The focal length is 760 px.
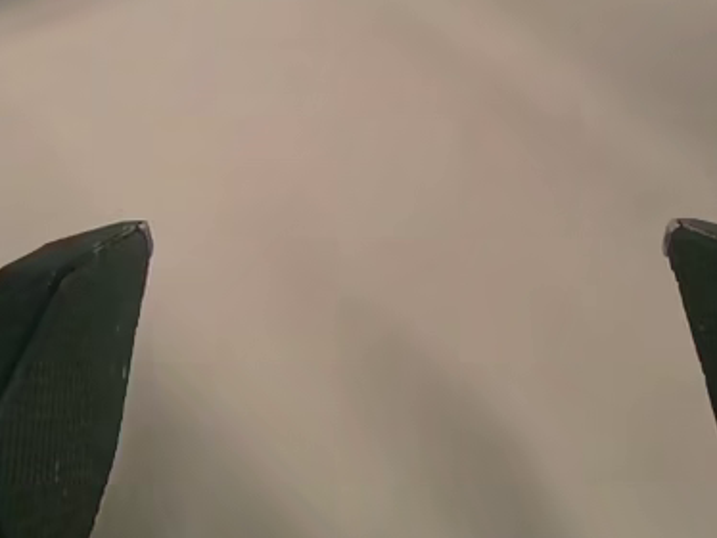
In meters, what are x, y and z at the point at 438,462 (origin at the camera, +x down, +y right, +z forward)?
(0.041, 0.017, 0.163)

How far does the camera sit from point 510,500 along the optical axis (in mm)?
155

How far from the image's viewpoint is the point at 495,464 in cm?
16.1

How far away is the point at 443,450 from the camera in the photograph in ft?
0.541

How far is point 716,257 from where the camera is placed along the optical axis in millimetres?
91

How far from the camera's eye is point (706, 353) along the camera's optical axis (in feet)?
0.307

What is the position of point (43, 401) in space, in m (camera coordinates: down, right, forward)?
(0.012, -0.028, 0.068)

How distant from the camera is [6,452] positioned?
62 mm

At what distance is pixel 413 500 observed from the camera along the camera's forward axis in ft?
0.515

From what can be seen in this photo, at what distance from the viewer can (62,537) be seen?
0.231 ft

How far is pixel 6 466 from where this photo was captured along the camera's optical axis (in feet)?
0.203
